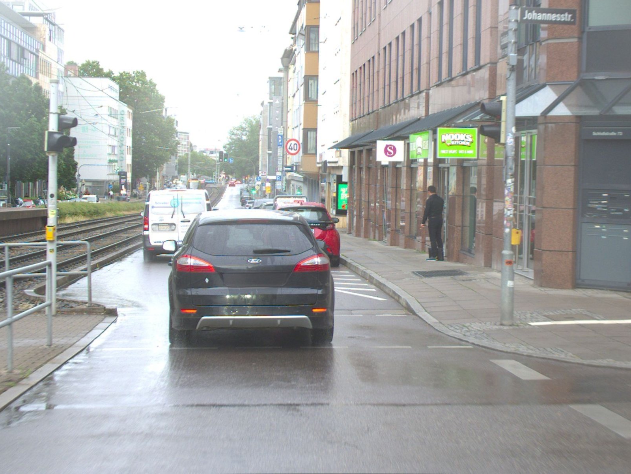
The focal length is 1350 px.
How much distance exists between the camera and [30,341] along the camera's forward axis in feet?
48.9

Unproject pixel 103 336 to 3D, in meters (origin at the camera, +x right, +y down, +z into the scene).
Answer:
(-2.35, 1.10, 15.00)

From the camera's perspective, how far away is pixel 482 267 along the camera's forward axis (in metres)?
25.3

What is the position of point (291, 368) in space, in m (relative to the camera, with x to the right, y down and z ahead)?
(-0.24, 1.32, 13.59)

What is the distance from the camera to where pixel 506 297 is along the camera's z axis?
19804mm

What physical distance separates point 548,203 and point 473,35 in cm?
870

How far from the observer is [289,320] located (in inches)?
536

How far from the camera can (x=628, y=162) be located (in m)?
20.5

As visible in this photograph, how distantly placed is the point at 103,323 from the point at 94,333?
3.38 feet

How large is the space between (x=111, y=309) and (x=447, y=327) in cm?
476

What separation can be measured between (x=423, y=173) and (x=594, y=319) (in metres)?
22.0

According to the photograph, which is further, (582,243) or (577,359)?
(582,243)

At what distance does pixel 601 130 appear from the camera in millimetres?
20679

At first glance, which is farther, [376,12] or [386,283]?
[376,12]

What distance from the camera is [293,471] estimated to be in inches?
310

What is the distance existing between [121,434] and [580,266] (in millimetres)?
13032

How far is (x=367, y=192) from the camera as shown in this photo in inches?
2157

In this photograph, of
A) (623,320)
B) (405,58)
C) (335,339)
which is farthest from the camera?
(405,58)

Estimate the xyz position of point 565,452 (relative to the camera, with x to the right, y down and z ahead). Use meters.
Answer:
(1.58, 1.36, 8.56)

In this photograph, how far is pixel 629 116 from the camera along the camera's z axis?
20.4 m

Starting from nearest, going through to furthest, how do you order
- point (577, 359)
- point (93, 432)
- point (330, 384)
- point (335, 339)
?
point (93, 432) → point (330, 384) → point (577, 359) → point (335, 339)

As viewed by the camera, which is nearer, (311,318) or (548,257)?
(311,318)

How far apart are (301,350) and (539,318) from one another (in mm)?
4467
